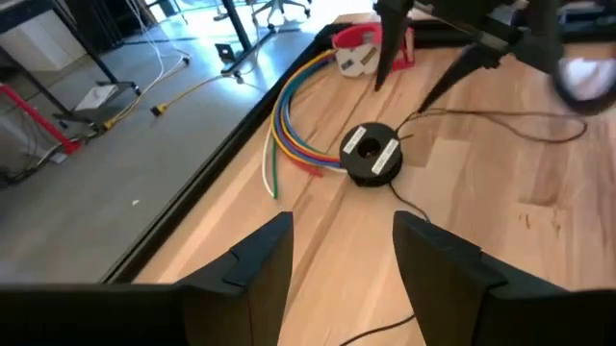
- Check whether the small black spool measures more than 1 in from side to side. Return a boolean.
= true
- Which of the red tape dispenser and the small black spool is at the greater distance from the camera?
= red tape dispenser
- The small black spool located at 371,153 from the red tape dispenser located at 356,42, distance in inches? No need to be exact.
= 11
